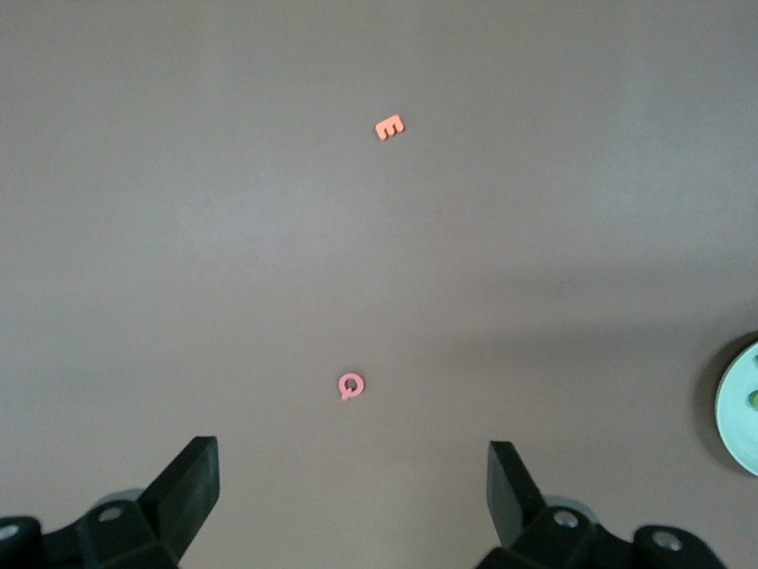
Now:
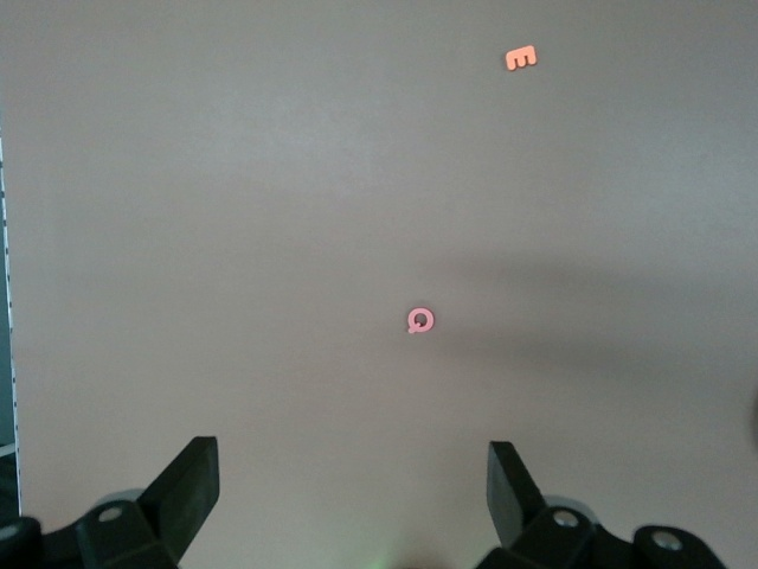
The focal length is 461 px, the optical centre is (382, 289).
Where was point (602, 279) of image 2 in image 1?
[513, 313]
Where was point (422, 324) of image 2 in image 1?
[353, 388]
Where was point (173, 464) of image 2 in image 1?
on the gripper
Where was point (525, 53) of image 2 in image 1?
[392, 123]
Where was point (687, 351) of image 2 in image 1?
[613, 367]
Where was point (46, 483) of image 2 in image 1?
out of view
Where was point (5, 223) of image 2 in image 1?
out of view
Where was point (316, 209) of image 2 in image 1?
[232, 297]
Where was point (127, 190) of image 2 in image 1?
[53, 311]
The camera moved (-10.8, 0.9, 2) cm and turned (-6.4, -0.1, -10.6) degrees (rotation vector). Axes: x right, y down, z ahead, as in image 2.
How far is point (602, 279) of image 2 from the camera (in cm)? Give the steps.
Same point in image 1: (513, 313)
Lens distortion: small
With the camera's turn undone = (513, 313) rotated by (6.4, 0.1, 10.6) degrees = (512, 285)
Parallax in x = 512 - 602 = -90 px
Pixels from centre = 512 - 382 = 130 px
Depth = (focal length · move right - pixels from centre · move ahead) / parallax = (461 · (-10.8) - 130 · 2) / (-90) = (-4978.8 - 260) / (-90) = -5238.8 / (-90) = 58.2 cm
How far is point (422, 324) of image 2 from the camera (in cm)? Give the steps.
Same point in image 1: (353, 388)
Lens distortion: small
With the camera's turn undone = (353, 388) rotated by (6.4, 0.1, 10.6) degrees = (342, 329)
Parallax in x = 342 - 422 = -80 px
Pixels from centre = 342 - 382 = -40 px
Depth = (focal length · move right - pixels from centre · move ahead) / parallax = (461 · (-10.8) - (-40) · 2) / (-80) = (-4978.8 - (-80)) / (-80) = -4898.8 / (-80) = 61.2 cm
